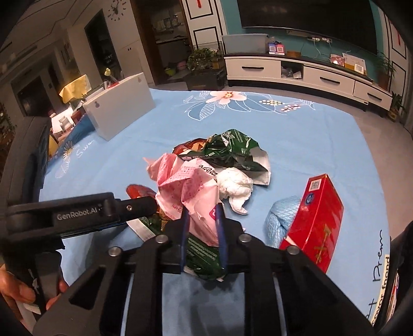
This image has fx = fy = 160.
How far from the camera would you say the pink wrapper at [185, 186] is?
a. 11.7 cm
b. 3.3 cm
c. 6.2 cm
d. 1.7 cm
a. 11.7 cm
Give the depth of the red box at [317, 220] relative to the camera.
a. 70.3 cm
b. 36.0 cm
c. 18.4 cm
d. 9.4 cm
d. 9.4 cm
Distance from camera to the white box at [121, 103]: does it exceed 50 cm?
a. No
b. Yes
a. No
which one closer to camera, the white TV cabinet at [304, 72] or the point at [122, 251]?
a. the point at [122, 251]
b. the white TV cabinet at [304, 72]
a. the point at [122, 251]
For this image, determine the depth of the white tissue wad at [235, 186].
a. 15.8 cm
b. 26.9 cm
a. 15.8 cm
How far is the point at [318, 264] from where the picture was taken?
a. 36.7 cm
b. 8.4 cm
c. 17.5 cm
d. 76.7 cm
b. 8.4 cm
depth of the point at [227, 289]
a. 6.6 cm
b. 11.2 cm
b. 11.2 cm
